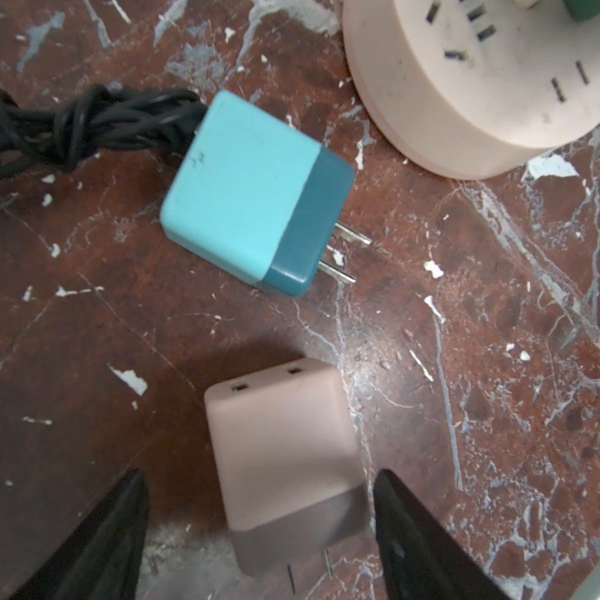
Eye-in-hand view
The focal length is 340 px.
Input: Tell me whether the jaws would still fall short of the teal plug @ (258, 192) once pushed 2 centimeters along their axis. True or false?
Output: true
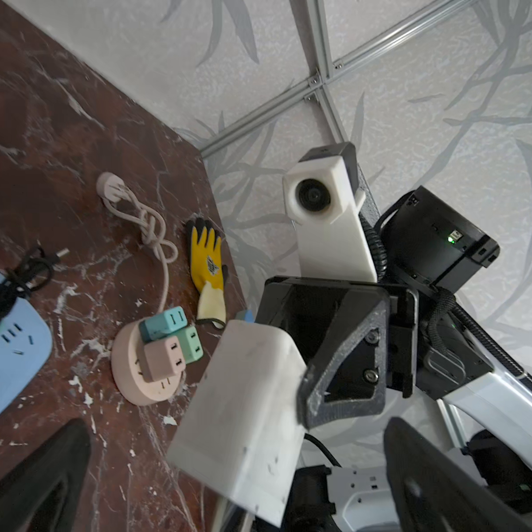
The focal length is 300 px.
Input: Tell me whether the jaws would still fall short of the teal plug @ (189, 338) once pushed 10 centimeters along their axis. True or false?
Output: true
